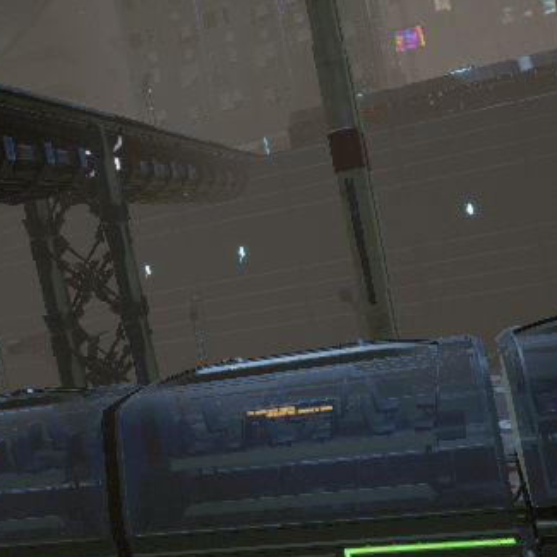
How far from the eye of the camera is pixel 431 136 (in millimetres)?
26031

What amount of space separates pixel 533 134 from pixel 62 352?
2190 cm

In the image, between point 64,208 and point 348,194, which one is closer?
point 348,194

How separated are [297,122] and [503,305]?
46.1 ft

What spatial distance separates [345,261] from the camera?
1107 inches

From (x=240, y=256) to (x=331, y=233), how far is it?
5.16 meters

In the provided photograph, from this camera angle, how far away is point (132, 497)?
12.5 m

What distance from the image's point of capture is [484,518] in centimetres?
1009

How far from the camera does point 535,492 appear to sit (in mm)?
10176

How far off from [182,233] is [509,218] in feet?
56.4

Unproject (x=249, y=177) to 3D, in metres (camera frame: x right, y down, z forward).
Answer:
(-1.42, -5.41, 28.90)

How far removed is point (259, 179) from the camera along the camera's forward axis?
28.9 m

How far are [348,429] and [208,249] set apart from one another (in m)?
19.5

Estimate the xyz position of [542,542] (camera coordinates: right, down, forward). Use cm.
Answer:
(482, 476, 981)

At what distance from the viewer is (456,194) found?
2621 centimetres

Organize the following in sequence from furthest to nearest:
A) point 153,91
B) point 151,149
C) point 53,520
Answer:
point 153,91 → point 151,149 → point 53,520

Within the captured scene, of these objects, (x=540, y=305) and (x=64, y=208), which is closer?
(x=64, y=208)

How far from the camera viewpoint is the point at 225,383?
103 ft

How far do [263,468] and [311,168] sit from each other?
1747 cm

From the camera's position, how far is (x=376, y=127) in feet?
89.1

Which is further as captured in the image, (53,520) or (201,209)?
(201,209)

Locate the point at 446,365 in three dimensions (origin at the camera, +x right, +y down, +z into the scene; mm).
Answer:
(8251, 4187, 26269)

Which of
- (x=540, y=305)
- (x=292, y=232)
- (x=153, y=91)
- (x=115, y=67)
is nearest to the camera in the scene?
(x=540, y=305)
